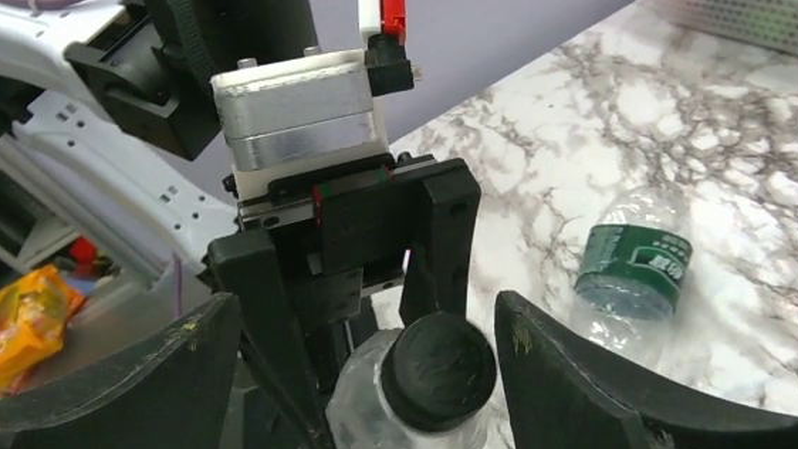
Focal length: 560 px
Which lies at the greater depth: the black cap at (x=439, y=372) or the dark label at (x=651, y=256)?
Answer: the dark label
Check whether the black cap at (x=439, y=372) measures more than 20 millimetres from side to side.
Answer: yes
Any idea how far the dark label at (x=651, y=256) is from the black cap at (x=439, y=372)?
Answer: around 311 millimetres
